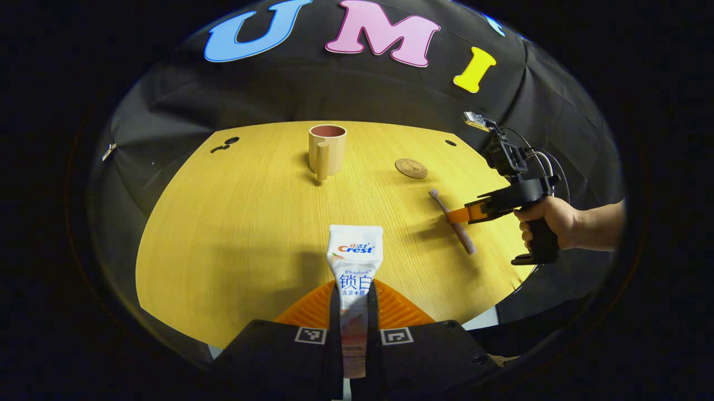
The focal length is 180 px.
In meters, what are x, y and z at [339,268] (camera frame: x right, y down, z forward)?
(-0.013, 0.056, 0.128)

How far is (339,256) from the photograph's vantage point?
0.134 metres

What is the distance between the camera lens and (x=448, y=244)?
0.296 meters

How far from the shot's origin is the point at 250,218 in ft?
0.910

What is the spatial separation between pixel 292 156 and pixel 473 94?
2.538 feet

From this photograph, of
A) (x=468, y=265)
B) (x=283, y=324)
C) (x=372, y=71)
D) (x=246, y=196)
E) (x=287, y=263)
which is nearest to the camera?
(x=283, y=324)

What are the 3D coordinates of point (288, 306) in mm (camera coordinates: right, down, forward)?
(-91, 155, 189)

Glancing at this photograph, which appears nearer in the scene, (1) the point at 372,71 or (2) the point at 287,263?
(2) the point at 287,263

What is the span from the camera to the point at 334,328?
7.4 cm

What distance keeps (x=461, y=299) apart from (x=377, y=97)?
68.6 cm

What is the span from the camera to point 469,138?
2.367 ft

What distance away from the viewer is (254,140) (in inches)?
18.11

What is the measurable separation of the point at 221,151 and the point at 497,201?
0.681m

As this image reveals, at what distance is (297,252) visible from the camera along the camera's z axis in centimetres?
25.2

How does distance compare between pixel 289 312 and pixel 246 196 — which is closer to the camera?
pixel 289 312

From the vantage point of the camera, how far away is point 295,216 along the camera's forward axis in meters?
0.297

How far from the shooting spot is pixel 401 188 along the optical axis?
38.8 cm

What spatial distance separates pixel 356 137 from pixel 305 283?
0.483m

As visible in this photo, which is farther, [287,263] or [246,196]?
[246,196]

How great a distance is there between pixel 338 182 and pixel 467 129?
748 mm

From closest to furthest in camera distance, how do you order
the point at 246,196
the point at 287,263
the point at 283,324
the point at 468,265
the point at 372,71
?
the point at 283,324, the point at 287,263, the point at 468,265, the point at 246,196, the point at 372,71

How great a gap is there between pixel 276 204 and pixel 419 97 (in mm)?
637

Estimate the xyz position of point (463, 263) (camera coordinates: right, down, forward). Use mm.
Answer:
(195, 123, 268)
